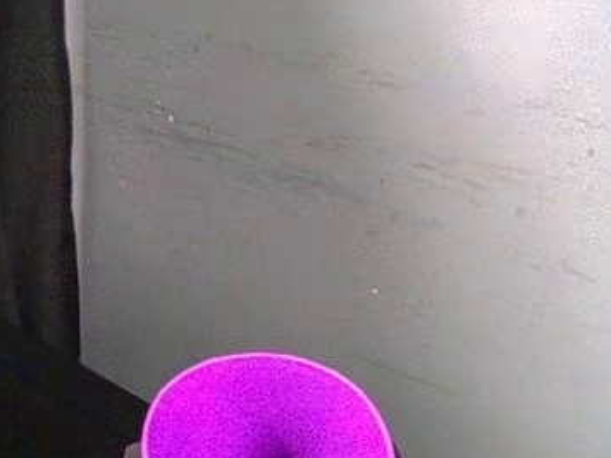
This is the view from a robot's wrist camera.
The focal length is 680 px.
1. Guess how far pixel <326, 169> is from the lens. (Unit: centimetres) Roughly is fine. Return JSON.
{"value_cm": 79}
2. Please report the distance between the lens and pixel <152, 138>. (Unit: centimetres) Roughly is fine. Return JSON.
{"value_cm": 91}
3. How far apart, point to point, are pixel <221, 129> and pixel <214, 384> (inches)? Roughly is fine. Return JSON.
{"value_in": 28}
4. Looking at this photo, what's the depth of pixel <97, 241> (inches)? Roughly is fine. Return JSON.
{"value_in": 40}
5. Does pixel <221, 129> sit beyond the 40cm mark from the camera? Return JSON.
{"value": true}
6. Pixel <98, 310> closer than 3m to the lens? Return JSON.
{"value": true}
